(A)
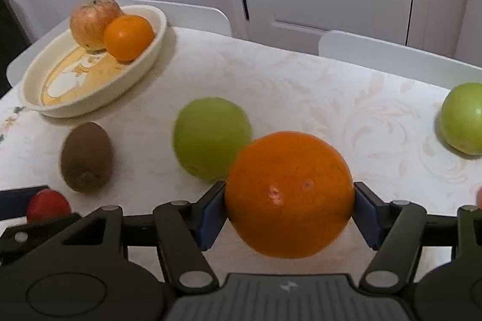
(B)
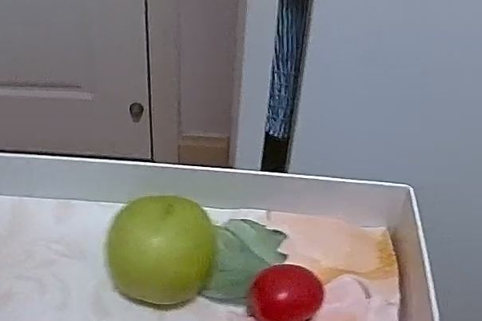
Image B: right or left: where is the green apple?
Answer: left
